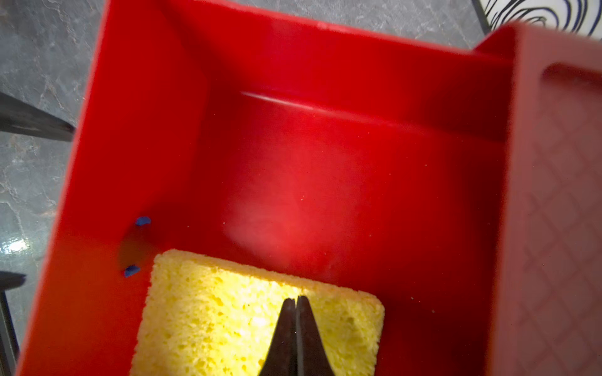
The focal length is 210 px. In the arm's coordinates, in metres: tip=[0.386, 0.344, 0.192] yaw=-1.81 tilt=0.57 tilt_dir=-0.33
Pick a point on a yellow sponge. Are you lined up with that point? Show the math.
Yellow sponge: at (214, 300)
Spot straight below the gripper: (294, 292)
Error right in the image ~ -0.042 m
Error up in the image ~ -0.004 m
Image right, in the arm's axes = (cos(yaw), sin(yaw)) = (cos(-1.81), sin(-1.81)) = (-0.237, -0.972)
Image up, in the arm's axes = (-sin(yaw), cos(yaw)) = (0.972, -0.237)
Move = error right * image right + error up * image up = -0.042 * (-0.237, -0.972) + (-0.004) * (0.972, -0.237) = (0.006, 0.042) m
New position = tip + move = (0.386, 0.344) + (0.006, 0.042) = (0.392, 0.386) m
Length of the move = sqrt(0.006**2 + 0.042**2) = 0.042 m
Lined up (within 0.02 m)? 0.042 >= 0.02, so no
